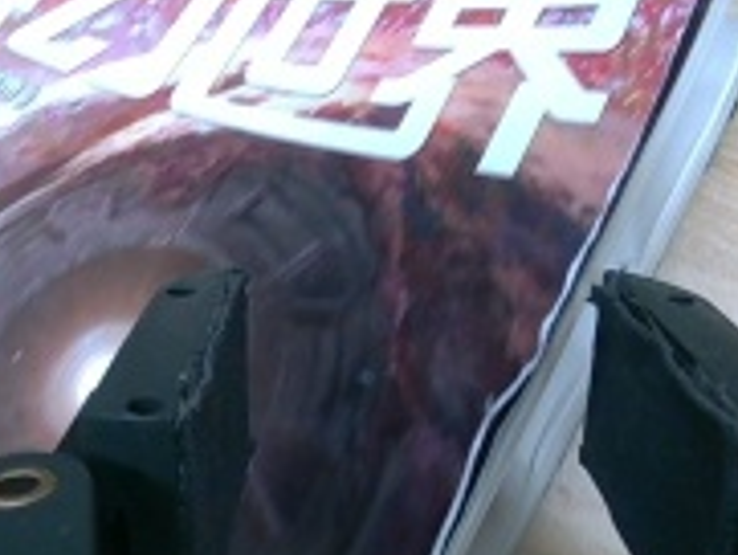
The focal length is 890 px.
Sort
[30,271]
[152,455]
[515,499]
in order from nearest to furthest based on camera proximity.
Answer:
[152,455] → [515,499] → [30,271]

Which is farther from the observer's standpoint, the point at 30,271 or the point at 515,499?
the point at 30,271

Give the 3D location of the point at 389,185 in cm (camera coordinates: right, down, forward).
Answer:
(0.3, -1.2, 11.9)

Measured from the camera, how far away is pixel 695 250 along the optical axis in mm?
149

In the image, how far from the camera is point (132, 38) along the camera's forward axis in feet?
0.57

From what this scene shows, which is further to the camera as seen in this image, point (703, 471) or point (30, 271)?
point (30, 271)

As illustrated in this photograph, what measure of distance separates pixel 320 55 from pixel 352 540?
0.288ft

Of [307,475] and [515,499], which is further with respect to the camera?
[515,499]

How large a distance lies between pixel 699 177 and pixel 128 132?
101 mm

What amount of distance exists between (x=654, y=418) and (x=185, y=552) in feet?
0.14

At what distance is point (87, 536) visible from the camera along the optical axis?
62 millimetres

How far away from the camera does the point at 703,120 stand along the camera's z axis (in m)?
0.14

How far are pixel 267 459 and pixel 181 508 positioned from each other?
2.9 centimetres

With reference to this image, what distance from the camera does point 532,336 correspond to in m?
0.09

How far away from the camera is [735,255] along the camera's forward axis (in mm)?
148

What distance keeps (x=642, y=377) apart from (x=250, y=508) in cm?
4.5

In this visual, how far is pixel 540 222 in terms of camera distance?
9.9 cm

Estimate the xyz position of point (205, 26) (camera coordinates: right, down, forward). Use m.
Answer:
(-0.031, -0.048, 0.170)

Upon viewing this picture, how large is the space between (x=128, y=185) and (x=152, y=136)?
0.01 m

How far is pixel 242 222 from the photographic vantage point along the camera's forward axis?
134mm

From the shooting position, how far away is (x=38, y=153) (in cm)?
16.6

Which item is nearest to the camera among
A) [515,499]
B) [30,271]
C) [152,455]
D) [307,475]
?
[152,455]

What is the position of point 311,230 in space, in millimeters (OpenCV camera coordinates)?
(-8, -6, 123)
